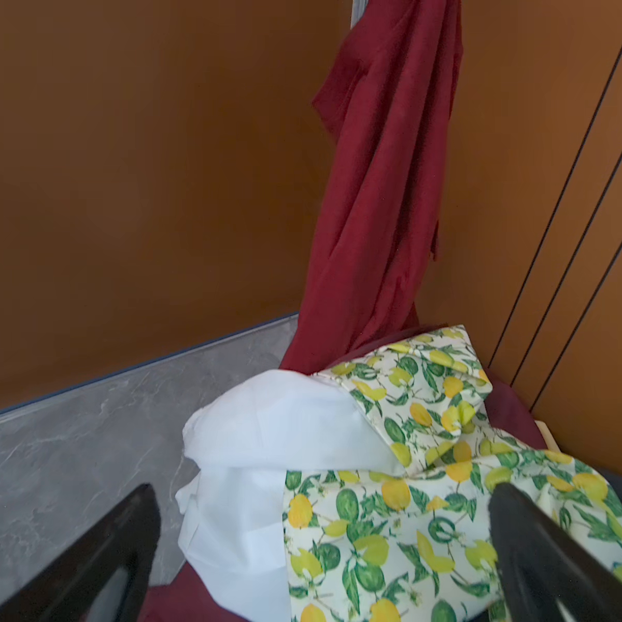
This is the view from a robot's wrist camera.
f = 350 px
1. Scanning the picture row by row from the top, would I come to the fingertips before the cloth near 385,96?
No.
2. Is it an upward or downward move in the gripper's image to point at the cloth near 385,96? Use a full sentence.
In the wrist camera image, pointing straight at the cloth near 385,96 requires the gripper to move up.
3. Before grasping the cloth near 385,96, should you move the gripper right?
Yes.
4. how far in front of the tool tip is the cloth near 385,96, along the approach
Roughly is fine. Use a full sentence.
Along where the gripper points, the separation between its tips and the cloth near 385,96 is 24 cm.
